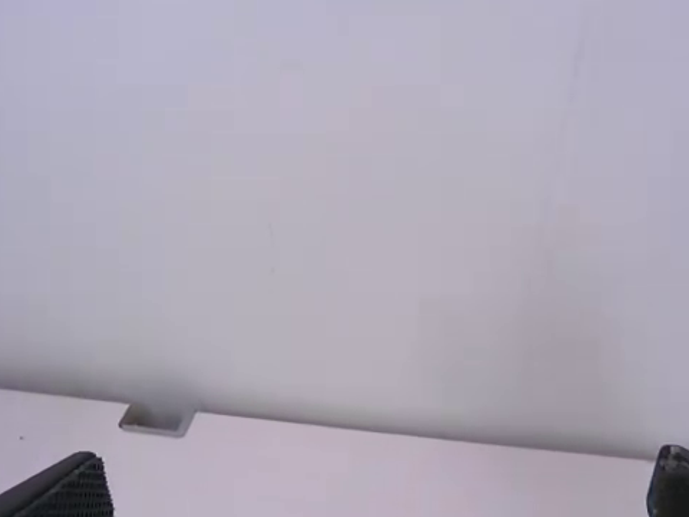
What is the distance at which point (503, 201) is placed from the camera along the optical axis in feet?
1.351

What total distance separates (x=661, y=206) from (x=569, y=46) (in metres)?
0.135

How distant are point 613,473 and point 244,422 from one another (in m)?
0.340

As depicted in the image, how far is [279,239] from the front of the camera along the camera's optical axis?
45.9 centimetres

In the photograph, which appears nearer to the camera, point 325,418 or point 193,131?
point 193,131

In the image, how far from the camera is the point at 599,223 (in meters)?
0.408

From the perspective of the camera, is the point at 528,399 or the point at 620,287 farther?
the point at 528,399

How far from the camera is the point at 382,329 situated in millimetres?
488

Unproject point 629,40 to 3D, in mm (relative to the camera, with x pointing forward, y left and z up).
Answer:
(347, -179, 137)

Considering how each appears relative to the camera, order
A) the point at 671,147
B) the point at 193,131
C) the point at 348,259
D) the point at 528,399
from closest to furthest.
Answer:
the point at 671,147
the point at 193,131
the point at 348,259
the point at 528,399

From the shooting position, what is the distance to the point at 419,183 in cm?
41.5

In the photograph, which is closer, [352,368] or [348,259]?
[348,259]

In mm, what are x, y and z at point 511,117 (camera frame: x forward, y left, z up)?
(381, -114, 96)

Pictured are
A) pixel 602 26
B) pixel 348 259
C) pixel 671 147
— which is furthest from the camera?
pixel 348 259

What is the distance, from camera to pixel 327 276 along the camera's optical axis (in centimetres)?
46.9

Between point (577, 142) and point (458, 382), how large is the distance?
23.5 centimetres

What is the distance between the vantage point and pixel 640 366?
46.5 cm

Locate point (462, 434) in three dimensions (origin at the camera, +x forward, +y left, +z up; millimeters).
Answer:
(534, -115, -170)

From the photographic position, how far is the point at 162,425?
0.564m

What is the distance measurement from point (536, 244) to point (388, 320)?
0.456 ft

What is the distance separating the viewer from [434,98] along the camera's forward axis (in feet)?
1.261

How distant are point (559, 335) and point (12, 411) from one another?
1.673 ft

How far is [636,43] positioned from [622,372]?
27.1 centimetres
